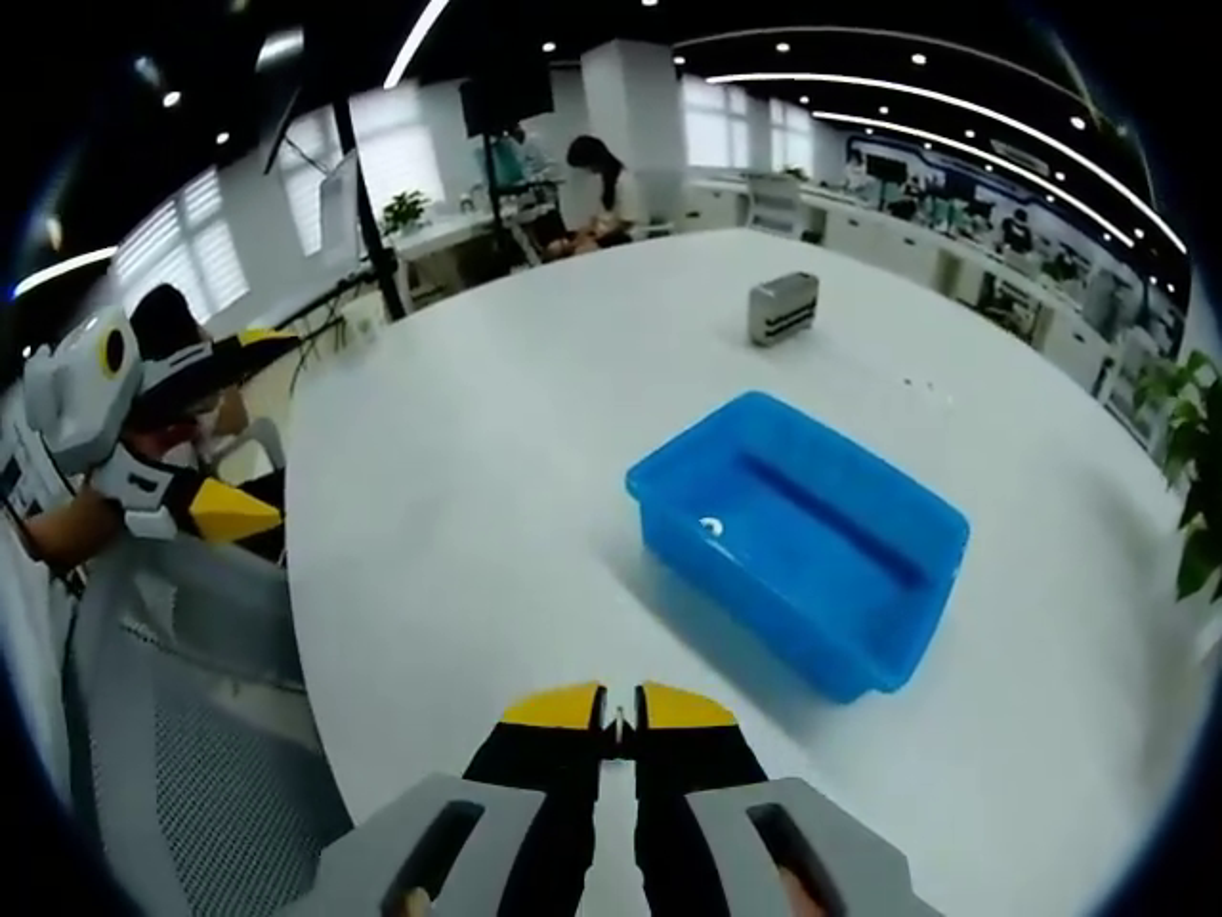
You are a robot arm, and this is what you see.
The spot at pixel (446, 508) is zero centimetres above the table.
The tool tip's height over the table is seven centimetres.
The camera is twenty centimetres above the table.
